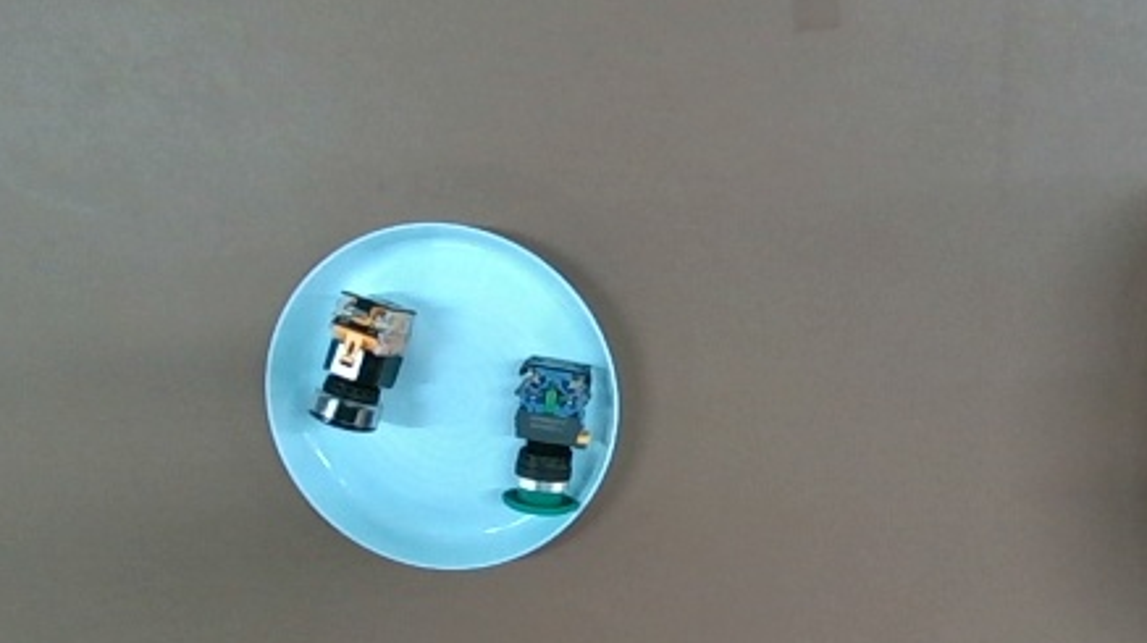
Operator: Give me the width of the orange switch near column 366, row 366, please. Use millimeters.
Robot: Approximately 35 mm
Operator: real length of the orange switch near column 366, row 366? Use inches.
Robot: Approximately 2.6 in
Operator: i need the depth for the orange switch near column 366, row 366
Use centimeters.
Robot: Approximately 50.1 cm
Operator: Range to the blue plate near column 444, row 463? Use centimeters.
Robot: Approximately 54.6 cm
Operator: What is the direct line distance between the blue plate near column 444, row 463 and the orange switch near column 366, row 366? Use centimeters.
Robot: Approximately 7.3 cm
